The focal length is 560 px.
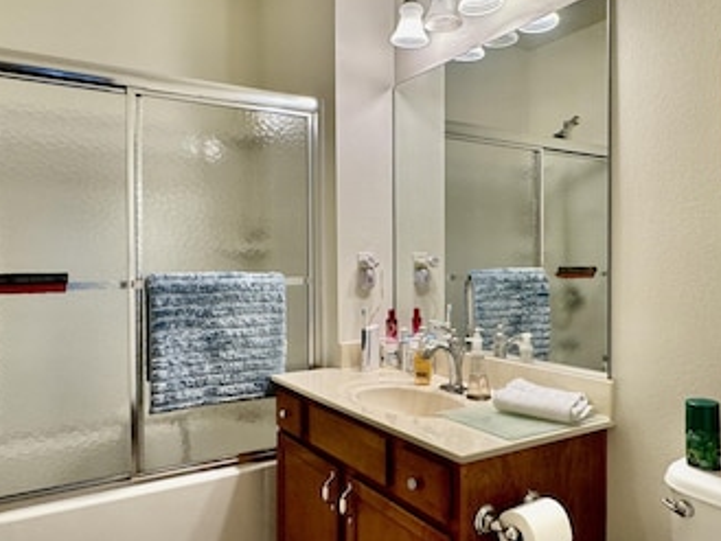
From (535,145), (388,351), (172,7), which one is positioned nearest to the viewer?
(535,145)

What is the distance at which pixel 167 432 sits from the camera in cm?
207

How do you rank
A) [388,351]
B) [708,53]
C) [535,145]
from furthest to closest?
[388,351] → [535,145] → [708,53]

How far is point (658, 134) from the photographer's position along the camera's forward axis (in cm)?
139

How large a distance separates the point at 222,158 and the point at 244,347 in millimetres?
732

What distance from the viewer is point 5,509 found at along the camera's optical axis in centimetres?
176

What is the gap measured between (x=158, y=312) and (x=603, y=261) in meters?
1.45

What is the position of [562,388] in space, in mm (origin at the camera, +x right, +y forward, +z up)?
(567, 1613, -335)

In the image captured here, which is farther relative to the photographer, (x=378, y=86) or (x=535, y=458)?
(x=378, y=86)

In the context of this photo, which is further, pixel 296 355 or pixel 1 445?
pixel 296 355

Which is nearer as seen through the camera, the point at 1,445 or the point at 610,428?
the point at 610,428

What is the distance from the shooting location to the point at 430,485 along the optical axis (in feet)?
4.27

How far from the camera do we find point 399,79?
2.26m

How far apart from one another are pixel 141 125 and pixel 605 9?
1523 mm

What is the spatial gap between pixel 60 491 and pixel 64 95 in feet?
4.37

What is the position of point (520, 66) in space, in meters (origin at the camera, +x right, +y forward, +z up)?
(0.49, 1.76, 0.63)

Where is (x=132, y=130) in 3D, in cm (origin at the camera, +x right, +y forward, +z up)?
(-81, 197, 50)

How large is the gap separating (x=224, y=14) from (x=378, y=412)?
6.99 ft

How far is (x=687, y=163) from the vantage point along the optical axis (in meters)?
1.34

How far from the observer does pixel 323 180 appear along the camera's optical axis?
2.26 meters

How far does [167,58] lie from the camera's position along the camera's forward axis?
2567mm

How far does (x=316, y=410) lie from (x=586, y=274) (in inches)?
35.1

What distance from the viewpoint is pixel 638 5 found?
4.68ft
